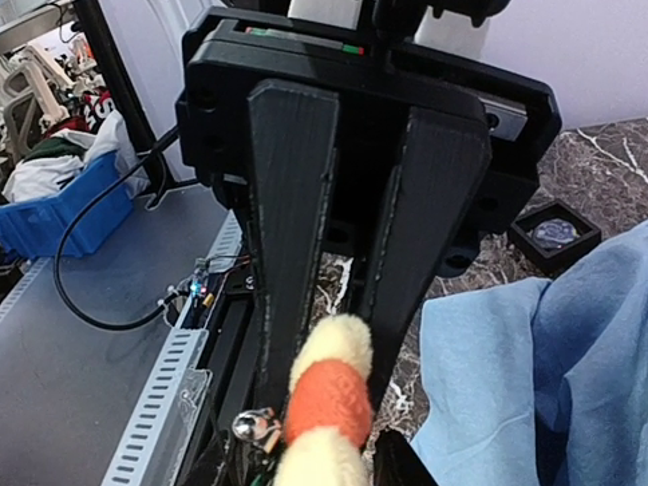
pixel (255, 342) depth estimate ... 41.3 centimetres
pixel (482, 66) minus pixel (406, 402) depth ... -21.2 centimetres
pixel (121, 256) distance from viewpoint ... 61.4 centimetres
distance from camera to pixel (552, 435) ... 22.9 centimetres
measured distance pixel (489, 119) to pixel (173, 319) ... 42.7 centimetres
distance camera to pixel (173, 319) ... 46.9 centimetres
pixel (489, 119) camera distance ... 11.2 centimetres
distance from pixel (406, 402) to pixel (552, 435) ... 11.7 centimetres
